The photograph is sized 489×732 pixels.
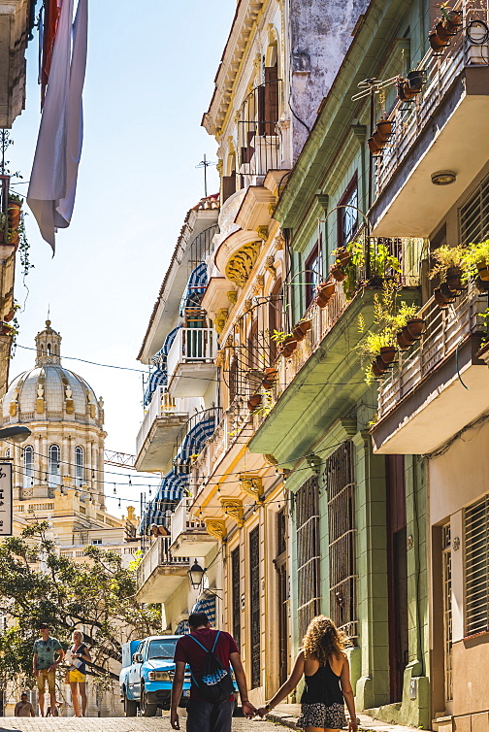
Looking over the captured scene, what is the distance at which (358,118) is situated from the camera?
22109mm

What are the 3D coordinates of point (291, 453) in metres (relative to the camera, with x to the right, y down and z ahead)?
(0.79, 1.47, 26.69)

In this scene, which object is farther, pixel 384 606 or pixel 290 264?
pixel 290 264

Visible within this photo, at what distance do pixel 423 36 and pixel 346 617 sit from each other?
8.32m

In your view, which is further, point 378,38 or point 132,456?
point 132,456

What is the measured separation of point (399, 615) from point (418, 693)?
7.30 ft

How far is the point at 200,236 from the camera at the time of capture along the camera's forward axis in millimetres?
39677

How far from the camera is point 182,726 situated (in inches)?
833

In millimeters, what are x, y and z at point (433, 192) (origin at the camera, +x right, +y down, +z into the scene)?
(2082, -1911, 17602)

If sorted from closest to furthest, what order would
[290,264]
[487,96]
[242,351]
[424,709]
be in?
[487,96]
[424,709]
[290,264]
[242,351]

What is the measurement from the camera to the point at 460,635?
1754cm

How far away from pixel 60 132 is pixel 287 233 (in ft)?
58.5

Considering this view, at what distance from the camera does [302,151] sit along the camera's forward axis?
24.7m

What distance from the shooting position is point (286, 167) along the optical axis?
27.4 meters

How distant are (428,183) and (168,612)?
32.8 metres

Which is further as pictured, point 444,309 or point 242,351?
point 242,351

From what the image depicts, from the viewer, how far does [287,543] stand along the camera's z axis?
92.9 feet

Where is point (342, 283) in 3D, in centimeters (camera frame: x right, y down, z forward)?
(127, -106, 2053)

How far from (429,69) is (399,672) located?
26.0 ft

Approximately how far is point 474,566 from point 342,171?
8.06m

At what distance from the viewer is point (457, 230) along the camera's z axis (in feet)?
58.9

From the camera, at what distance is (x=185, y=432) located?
4359 centimetres

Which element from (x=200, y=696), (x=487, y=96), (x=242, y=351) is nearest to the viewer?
(x=200, y=696)
